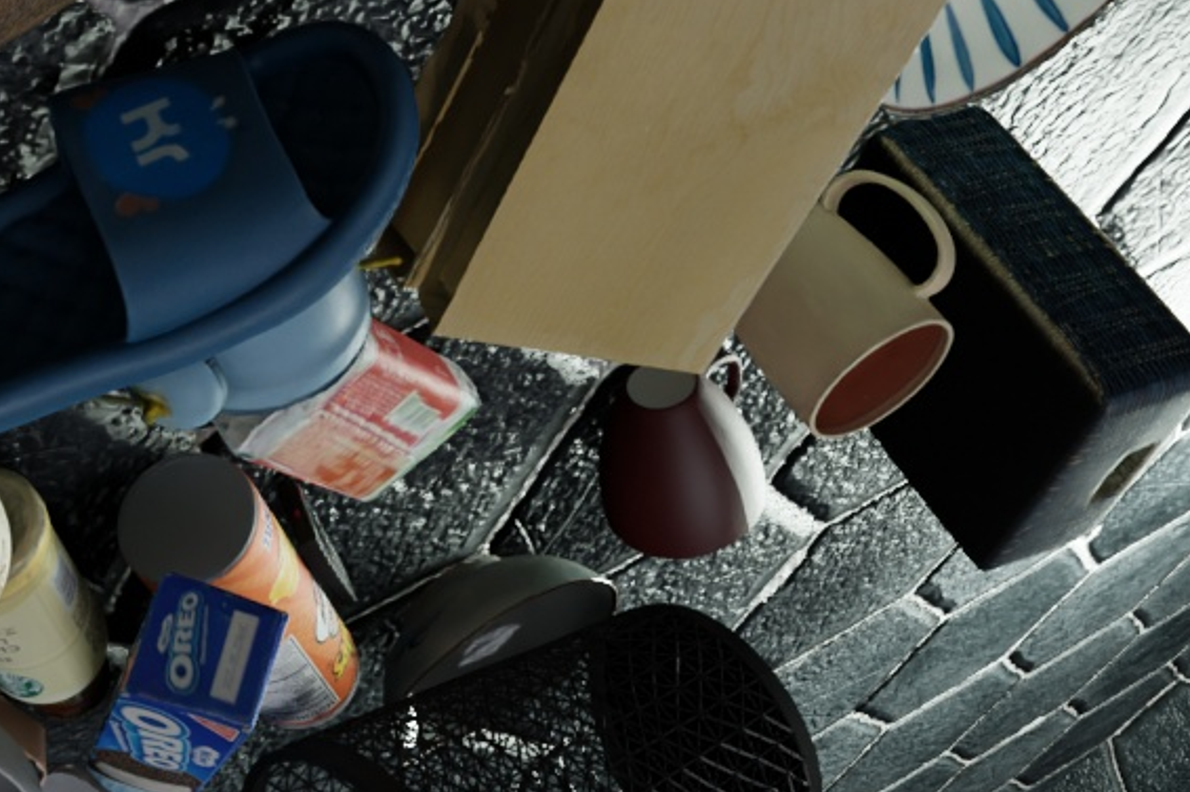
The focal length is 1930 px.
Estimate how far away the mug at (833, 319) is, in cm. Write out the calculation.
Edge pixels: (932, 204), (793, 414)
Real size across the view ≈ 12.0 cm
Size in pixels = √((932 - 793)² + (414 - 204)²) = 252 px
Depth = focal length · real size / size in pixels = 1930 · 12.0 / 252 = 91.9 cm
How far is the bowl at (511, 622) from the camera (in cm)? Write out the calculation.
Edge pixels: (383, 681), (617, 590)
Real size across the view ≈ 14.1 cm
Size in pixels = √((617 - 383)² + (681 - 590)²) = 251 px
Depth = focal length · real size / size in pixels = 1930 · 14.1 / 251 = 108.4 cm
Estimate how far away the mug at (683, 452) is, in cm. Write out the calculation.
Edge pixels: (680, 371), (680, 559)
Real size across the view ≈ 9.9 cm
Size in pixels = 559 - 371 = 188 px
Depth = focal length · real size / size in pixels = 1930 · 9.9 / 188 = 101.6 cm
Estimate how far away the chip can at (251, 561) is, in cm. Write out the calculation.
Edge pixels: (150, 467), (331, 719)
Real size across the view ≈ 14.6 cm
Size in pixels = √((331 - 150)² + (719 - 467)²) = 310 px
Depth = focal length · real size / size in pixels = 1930 · 14.6 / 310 = 90.9 cm
